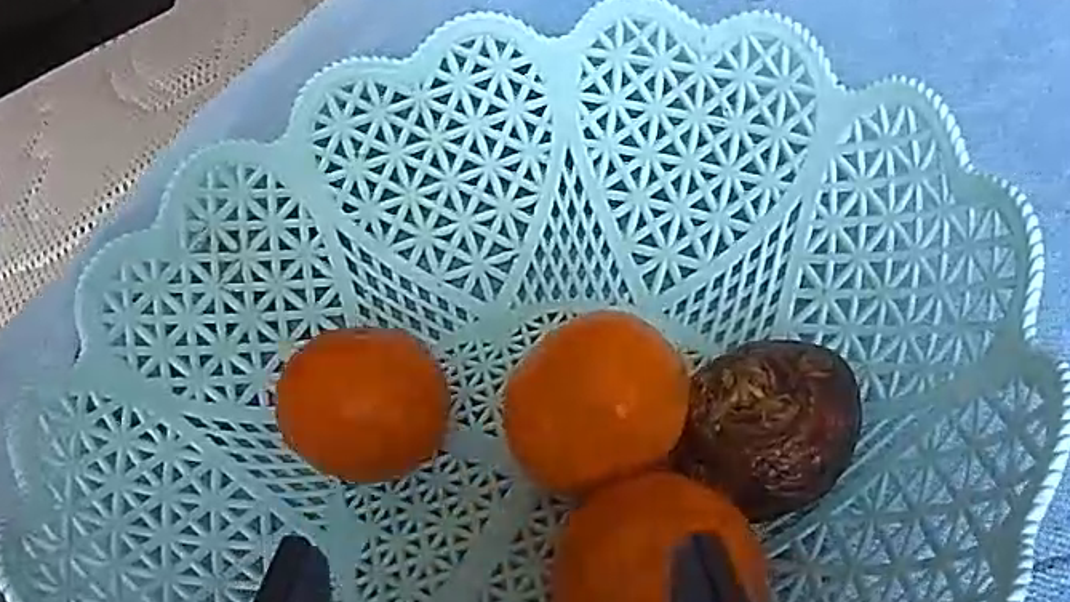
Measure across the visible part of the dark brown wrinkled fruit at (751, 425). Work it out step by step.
Actual size ≈ 3.4 cm
Opposite edges: (688, 411), (854, 448)
Size in the image = √((854 - 688)² + (448 - 411)²) = 170 px
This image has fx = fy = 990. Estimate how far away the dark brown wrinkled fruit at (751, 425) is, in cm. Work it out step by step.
Distance = focal length × actual size / size in the image = 990 × 3.4 / 170 = 19.8 cm
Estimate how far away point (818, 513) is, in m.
0.190
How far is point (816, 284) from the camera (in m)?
0.218
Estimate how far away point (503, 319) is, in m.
0.258
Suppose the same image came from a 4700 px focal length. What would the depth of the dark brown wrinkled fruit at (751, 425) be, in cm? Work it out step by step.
Distance = focal length × actual size / size in the image = 4700 × 3.4 / 170 = 94.0 cm
